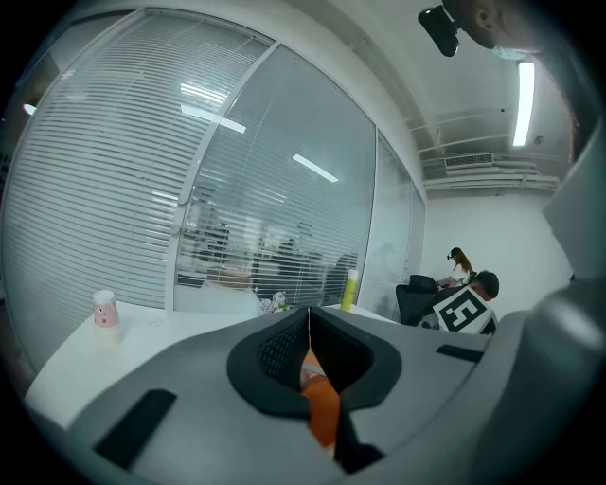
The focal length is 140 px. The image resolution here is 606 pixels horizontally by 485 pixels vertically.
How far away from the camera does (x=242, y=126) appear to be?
46.3cm

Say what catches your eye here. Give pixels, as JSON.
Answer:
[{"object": "box", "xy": [323, 416]}]

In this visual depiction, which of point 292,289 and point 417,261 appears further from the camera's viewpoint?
point 417,261

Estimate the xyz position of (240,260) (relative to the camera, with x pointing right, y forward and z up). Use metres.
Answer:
(-0.244, 0.517, -0.079)

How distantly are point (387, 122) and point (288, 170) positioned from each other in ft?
5.452

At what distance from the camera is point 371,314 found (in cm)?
71.2

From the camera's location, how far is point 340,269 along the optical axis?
2.839ft

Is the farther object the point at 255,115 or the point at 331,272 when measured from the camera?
the point at 331,272

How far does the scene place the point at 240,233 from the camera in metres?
0.510

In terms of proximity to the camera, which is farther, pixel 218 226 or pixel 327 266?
pixel 327 266

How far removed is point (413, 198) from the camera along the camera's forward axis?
1.826 metres

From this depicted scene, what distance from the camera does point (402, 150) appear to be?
1.538 metres

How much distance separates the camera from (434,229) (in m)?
2.335

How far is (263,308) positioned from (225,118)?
2.519 ft

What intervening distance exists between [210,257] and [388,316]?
198.4cm

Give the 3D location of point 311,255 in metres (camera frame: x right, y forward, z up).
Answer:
(0.036, 0.723, -0.076)

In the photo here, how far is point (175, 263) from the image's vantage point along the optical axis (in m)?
0.371

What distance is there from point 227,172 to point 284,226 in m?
0.315
